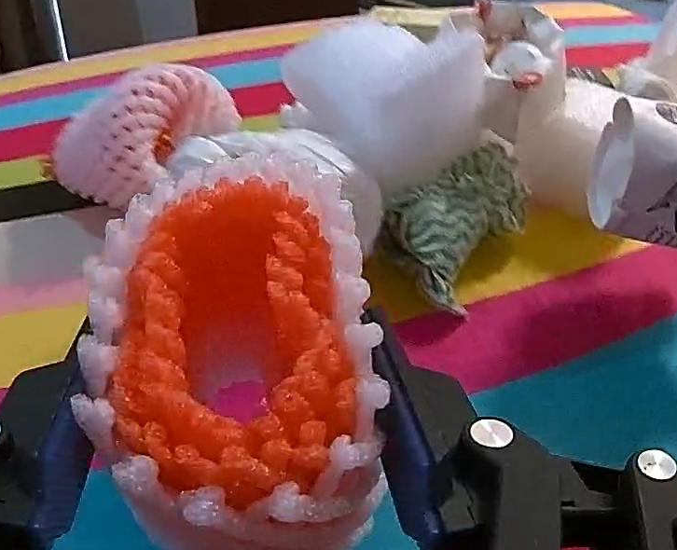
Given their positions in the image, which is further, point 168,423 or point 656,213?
point 656,213

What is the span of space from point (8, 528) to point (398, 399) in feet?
0.202

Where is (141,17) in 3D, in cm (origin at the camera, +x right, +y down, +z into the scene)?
(-55.9, -73.8, 146.6)

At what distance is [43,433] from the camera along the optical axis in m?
0.076

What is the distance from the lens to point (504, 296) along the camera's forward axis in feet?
0.767

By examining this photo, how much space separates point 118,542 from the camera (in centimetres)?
14.9

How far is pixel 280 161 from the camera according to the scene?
0.117 metres

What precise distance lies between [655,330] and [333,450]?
7.28 inches

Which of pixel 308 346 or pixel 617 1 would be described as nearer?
pixel 308 346

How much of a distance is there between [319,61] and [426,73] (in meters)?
0.057

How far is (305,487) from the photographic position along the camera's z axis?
82mm

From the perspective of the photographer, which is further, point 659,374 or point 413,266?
point 413,266

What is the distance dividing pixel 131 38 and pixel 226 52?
46.76 inches

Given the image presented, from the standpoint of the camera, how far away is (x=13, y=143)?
0.377 m

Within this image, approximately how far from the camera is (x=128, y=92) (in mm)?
248

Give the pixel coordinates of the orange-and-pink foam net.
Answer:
(237, 340)

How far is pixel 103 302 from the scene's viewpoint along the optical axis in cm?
9.4

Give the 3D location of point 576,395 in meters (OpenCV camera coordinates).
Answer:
(0.086, 0.045, 0.191)
